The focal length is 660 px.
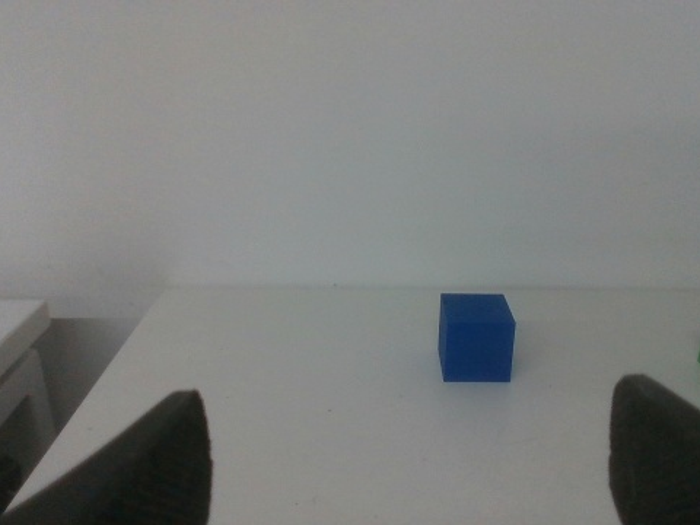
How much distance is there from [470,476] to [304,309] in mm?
270

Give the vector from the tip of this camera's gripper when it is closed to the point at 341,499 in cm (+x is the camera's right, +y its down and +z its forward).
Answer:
(-1.7, 10.9, 26.9)

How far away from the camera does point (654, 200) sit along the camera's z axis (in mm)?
608

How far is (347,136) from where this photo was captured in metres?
0.607

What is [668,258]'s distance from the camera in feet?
2.060

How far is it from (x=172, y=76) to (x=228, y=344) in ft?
0.793

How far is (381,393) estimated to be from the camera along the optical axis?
1.610ft

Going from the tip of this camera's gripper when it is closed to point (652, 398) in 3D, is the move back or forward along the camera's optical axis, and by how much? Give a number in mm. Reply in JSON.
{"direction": "back", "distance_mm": 18}

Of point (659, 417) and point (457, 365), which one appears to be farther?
point (457, 365)

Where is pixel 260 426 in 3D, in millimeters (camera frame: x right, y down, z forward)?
(-61, 113, 458)

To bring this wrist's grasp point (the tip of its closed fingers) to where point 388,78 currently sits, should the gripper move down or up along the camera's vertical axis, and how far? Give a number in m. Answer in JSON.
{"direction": "up", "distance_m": 0.192}

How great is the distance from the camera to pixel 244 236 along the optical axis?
0.653m

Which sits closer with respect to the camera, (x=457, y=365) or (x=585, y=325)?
(x=457, y=365)

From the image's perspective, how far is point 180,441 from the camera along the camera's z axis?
0.346 feet

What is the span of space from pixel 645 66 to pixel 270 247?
15.03 inches

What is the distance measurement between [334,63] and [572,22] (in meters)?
0.207

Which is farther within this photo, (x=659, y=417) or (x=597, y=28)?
(x=597, y=28)

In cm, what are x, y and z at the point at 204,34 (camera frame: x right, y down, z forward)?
(-12.4, -19.7, 58.3)

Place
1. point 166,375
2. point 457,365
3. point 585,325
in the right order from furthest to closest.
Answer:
1. point 585,325
2. point 166,375
3. point 457,365

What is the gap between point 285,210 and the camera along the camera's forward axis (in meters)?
0.640

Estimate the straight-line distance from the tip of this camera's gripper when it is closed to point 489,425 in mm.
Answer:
349

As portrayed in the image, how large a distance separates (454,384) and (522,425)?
0.067 m

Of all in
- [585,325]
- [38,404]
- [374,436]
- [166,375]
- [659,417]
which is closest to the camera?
[659,417]

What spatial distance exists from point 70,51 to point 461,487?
489 mm

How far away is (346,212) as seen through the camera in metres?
0.636

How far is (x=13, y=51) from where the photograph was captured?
601 mm

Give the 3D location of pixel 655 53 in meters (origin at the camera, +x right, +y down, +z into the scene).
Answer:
(0.265, -0.182, 0.558)
